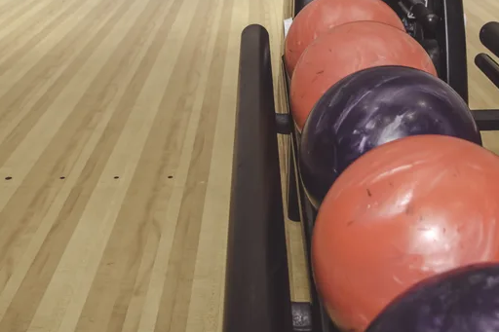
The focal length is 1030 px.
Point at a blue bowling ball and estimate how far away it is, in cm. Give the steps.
Pixel: (375, 120)
Edge pixels: (299, 151), (453, 89)
Size in the image = √((453 - 299)² + (151 - 89)²) = 166 px
Actual size ≈ 18.8 cm
Depth = focal length × actual size / size in the image = 1030 × 18.8 / 166 = 116.7 cm
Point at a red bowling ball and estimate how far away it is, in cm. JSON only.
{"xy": [419, 223], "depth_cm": 100.9}
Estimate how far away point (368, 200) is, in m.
1.03
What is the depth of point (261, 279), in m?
0.96
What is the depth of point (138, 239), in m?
1.31
